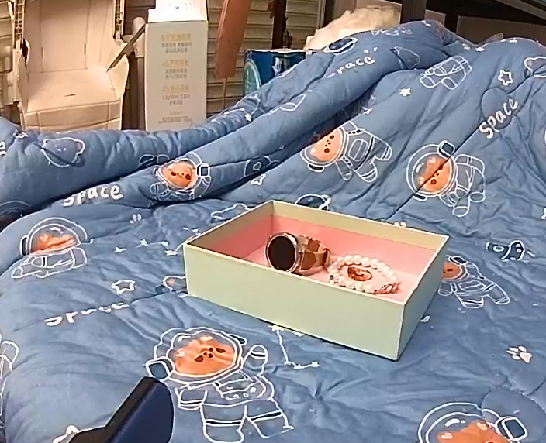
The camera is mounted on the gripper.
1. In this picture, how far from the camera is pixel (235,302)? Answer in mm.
395 mm
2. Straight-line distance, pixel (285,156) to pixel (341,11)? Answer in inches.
68.8 in
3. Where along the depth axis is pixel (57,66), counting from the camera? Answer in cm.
141.2 cm
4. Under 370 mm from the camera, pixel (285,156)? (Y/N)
N
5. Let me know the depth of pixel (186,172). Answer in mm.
612 mm
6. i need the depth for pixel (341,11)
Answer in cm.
210.7 cm
